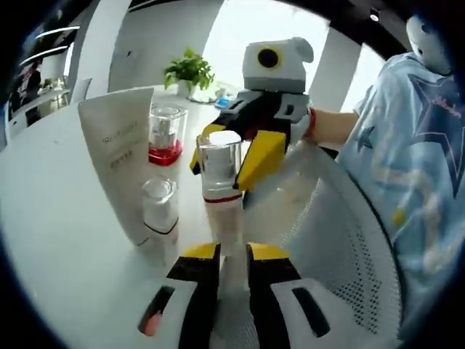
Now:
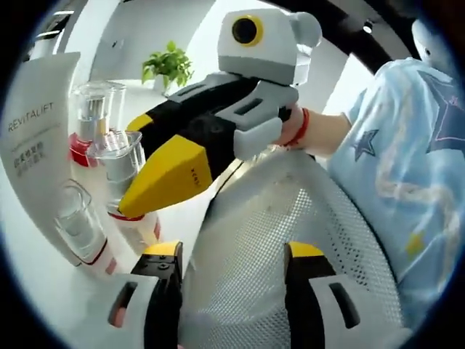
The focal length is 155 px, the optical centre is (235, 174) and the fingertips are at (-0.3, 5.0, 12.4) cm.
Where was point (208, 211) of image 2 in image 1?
[245, 202]
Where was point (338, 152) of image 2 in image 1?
[346, 144]
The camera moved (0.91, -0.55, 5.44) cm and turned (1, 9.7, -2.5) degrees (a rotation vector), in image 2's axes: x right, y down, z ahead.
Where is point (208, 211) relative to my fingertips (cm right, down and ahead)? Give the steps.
Match in image 1: (245, 202)
Lens distortion: small
Without the rotation = (245, 202) rotated by (-1, -9.7, 2.5) degrees = (217, 205)
Parallax in x = 217 − 208 = 9 px, too small to triangulate
Depth by eye ≈ 25.0 cm
Right of the camera ≈ -4.5 cm
Down from the camera ≈ 6.2 cm
From the fingertips = (right, down, depth) − fingertips = (-4.5, 6.2, 25.0) − (-0.3, 5.0, 12.4) = (-4.2, 1.2, 12.6) cm
Would closing now pinch that exact spot? no
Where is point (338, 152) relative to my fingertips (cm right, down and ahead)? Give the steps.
Match in image 1: (346, 144)
Lens distortion: too large to triangulate
Depth by eye ≈ 14.6 cm
Right of the camera ≈ 11.8 cm
Down from the camera ≈ -2.5 cm
From the fingertips = (right, down, depth) − fingertips = (11.8, -2.5, 14.6) − (-0.3, 5.0, 12.4) = (12.1, -7.5, 2.2) cm
Would closing now pinch that exact spot? no
